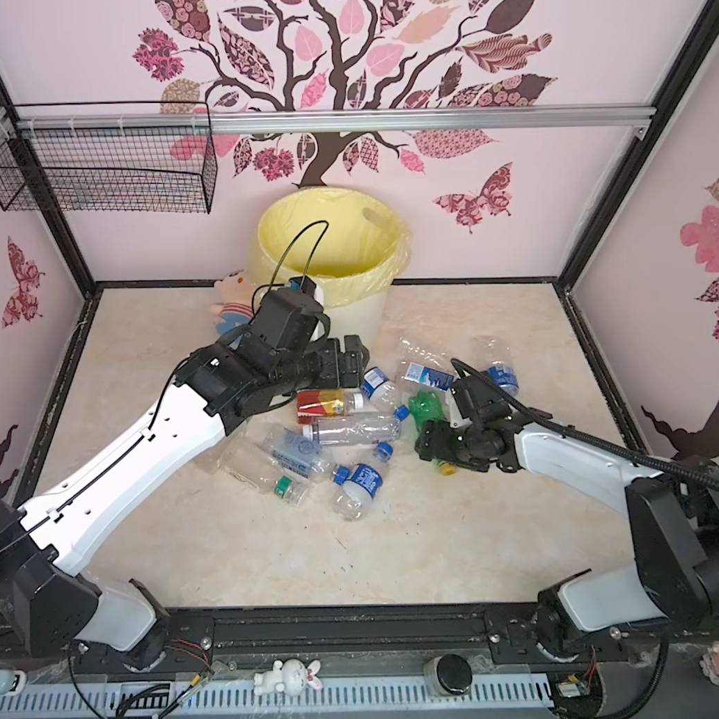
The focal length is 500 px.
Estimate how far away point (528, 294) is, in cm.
122.9
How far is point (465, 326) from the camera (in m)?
1.164
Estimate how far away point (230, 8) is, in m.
0.811
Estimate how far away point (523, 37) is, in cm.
85.9
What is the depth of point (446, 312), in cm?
118.3
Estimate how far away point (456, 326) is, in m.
1.164
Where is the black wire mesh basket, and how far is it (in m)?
(145, 162), 1.234 m
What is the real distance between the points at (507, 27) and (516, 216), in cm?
42.7
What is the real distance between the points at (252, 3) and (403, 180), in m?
0.447
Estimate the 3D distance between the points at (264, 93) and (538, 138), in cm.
55.6
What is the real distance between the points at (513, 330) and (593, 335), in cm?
20.4
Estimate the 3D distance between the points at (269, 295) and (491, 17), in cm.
65.8
